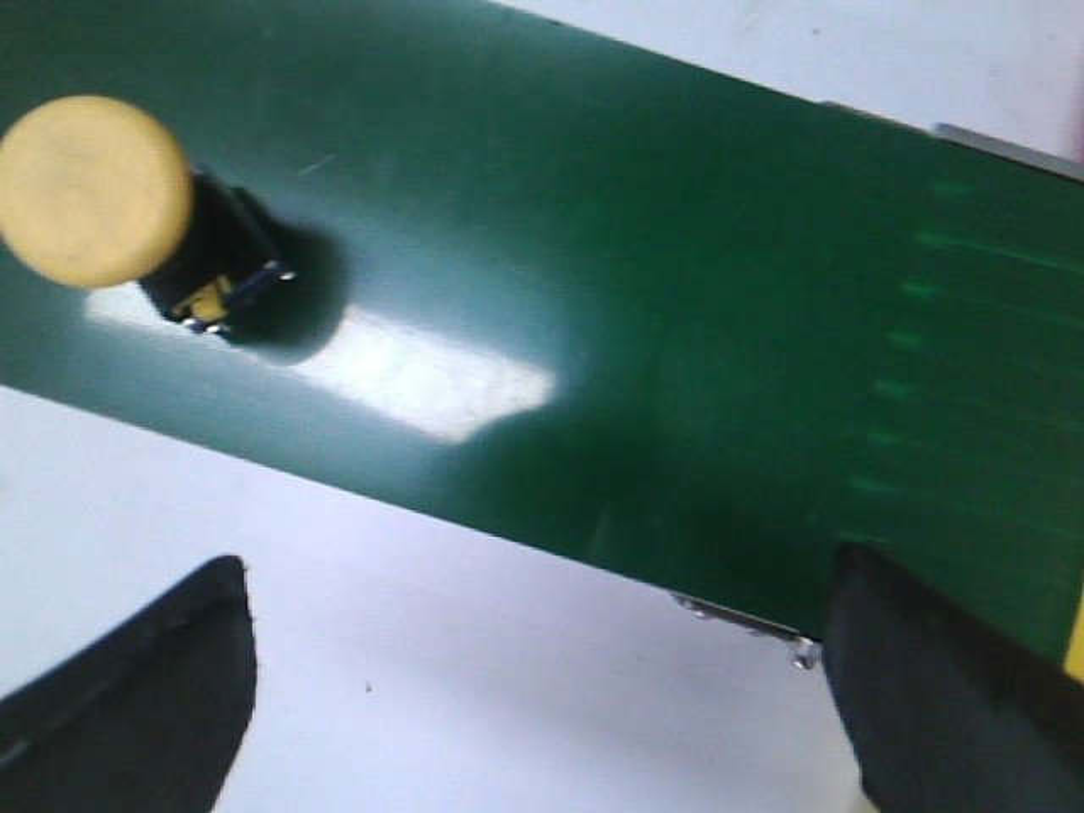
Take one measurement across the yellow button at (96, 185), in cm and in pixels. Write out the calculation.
Real size ≈ 3.7 cm
Opposite edges: (96, 97), (96, 287)
Apparent size = 287 − 97 = 190 px
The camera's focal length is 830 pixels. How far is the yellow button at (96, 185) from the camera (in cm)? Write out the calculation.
Distance from the camera = focal length × real size / apparent size = 830 × 3.7 / 190 = 16.2 cm
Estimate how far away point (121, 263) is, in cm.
16.4
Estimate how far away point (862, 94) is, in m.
0.313
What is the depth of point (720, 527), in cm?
23.8
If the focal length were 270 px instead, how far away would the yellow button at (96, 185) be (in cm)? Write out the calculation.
Distance from the camera = focal length × real size / apparent size = 270 × 3.7 / 190 = 5.3 cm
